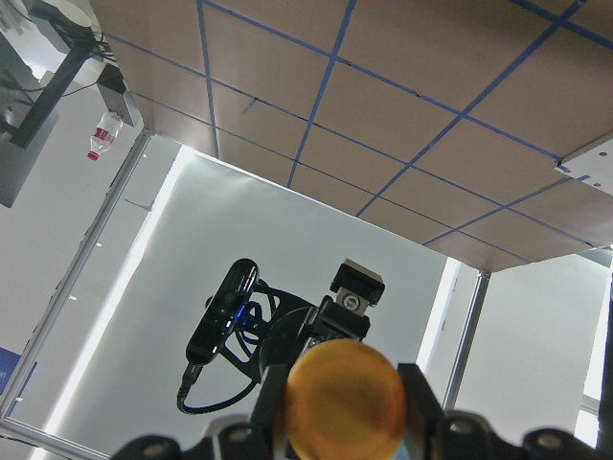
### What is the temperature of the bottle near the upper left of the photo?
The temperature of the bottle cannot be determined from the photo.

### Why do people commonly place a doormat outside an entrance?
A doormat allows people to wipe dirt and moisture from their shoes before entering.

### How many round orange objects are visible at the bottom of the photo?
There is one round orange object at the bottom of the photo.

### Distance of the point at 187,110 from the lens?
The camera is 1163 mm from the point at 187,110.

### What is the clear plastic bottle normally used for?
Holding a drink

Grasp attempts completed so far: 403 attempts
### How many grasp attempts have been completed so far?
A total of 403 grasp attempts have been completed so far.

